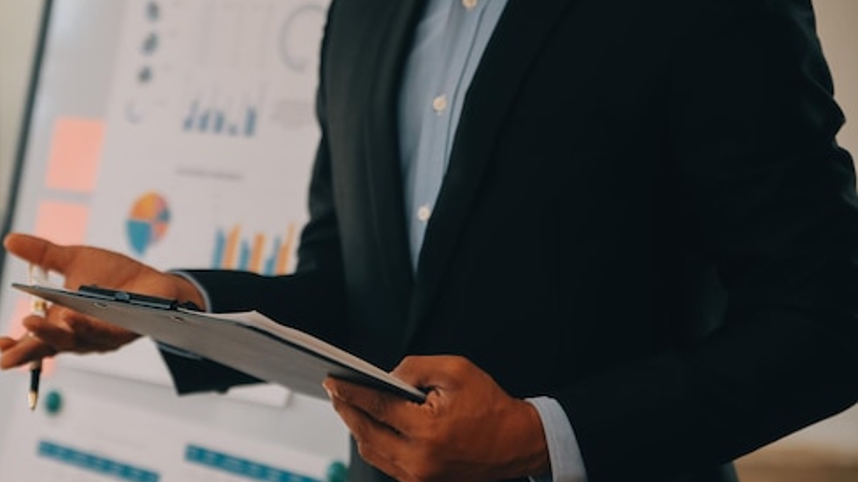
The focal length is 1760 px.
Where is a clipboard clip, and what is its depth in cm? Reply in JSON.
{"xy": [135, 298], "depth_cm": 115.7}
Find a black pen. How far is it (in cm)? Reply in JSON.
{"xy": [37, 311], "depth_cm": 136.6}
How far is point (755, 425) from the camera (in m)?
1.162
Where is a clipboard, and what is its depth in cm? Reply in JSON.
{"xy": [230, 339], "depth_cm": 115.5}
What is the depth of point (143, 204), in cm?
195.0
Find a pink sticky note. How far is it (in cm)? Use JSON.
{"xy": [74, 155], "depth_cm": 200.5}
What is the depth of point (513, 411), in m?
1.142
